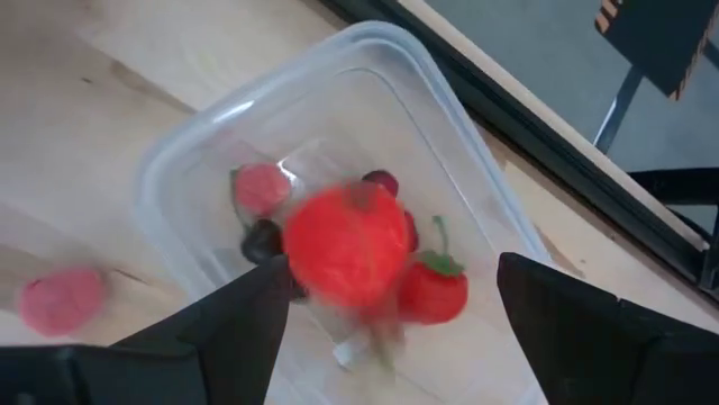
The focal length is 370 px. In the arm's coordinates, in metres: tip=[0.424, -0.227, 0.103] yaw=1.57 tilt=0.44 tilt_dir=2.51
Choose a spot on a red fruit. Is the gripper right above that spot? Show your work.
Red fruit: at (346, 248)
Where the gripper would land: (353, 245)
Error right in the image ~ -0.003 m
Error up in the image ~ -0.001 m
Image right, in the arm's axes = (cos(yaw), sin(yaw)) = (cos(1.57), sin(1.57)) = (0.001, 1.000)
Image up, in the arm's axes = (-sin(yaw), cos(yaw)) = (-1.000, 0.001)
Move = error right * image right + error up * image up = -0.003 * (0.001, 1.000) + (-0.001) * (-1.000, 0.001) = (0.001, -0.003) m
Target = tip + move = (0.424, -0.227) + (0.001, -0.003) = (0.425, -0.230) m
Distance to move = sqrt(0.001**2 + (-0.003)**2) = 0.003 m
Lined up (within 0.02 m)? 0.003 < 0.02, so yes
